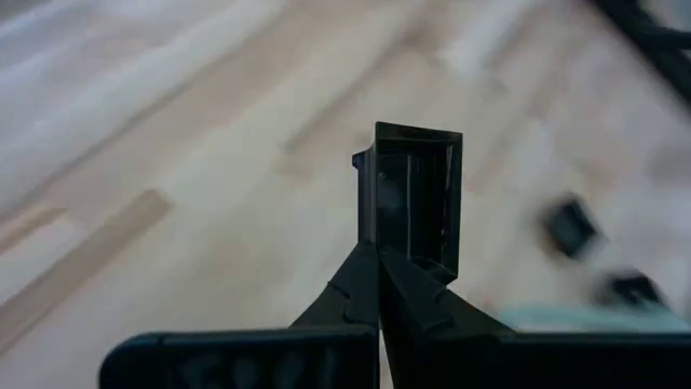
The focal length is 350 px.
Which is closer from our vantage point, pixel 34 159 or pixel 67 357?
pixel 67 357

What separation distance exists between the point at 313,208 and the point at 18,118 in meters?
0.22

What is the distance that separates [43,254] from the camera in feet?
0.76

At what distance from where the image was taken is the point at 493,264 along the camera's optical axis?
0.35 metres

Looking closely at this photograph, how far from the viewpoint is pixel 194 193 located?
27.2 centimetres

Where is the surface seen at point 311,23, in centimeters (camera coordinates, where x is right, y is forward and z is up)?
(-3.7, 35.0, 17.5)

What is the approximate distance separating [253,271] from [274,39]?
0.22 m

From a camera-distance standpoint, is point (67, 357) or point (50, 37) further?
point (50, 37)

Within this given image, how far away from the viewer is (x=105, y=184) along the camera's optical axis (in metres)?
0.25

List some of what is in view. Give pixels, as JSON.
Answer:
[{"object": "square mini plate", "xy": [416, 200]}]

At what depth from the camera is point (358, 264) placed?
0.291 feet

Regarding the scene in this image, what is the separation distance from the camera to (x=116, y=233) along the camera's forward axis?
0.812 feet

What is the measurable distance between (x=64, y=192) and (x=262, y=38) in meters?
0.21

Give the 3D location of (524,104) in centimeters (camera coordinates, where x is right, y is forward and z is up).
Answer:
(21.5, 42.5, 11.4)

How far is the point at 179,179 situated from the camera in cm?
27.1

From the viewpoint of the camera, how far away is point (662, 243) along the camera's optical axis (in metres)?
0.44

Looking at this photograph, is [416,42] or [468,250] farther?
[416,42]

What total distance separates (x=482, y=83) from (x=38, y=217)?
0.43 metres
